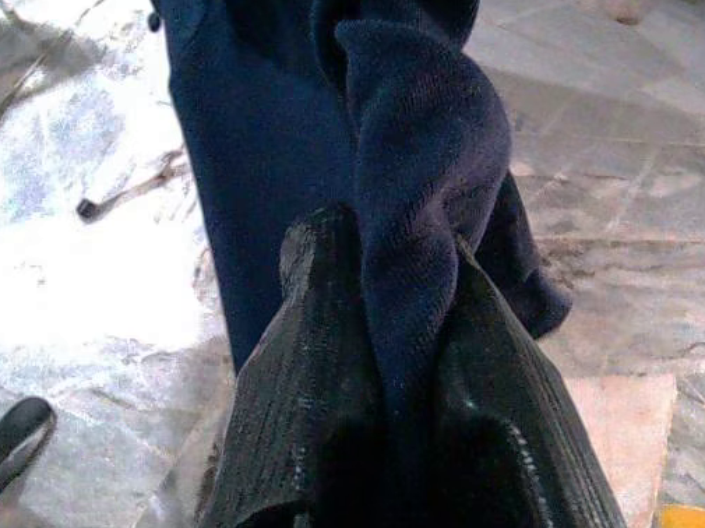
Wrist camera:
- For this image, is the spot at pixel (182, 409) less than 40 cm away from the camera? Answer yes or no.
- No
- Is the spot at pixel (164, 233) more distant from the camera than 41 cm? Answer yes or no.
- Yes
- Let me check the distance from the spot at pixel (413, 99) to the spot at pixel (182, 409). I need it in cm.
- 86.5 cm
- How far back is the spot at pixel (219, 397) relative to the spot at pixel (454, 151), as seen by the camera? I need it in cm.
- 81.1 cm
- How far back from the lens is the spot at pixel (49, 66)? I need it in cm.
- 113.9 cm
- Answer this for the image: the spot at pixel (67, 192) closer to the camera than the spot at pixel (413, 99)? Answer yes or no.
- No
